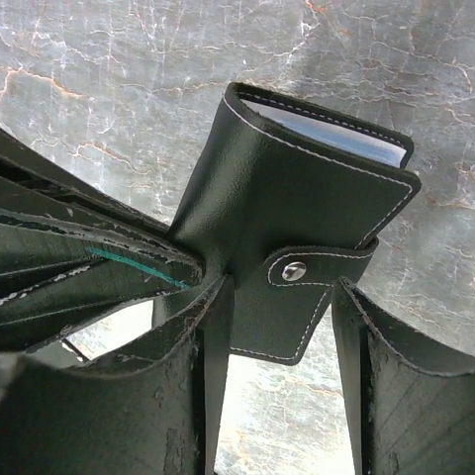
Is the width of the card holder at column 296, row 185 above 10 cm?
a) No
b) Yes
a
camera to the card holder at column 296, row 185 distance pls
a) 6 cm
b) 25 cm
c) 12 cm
c
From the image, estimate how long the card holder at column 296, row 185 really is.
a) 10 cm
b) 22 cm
a
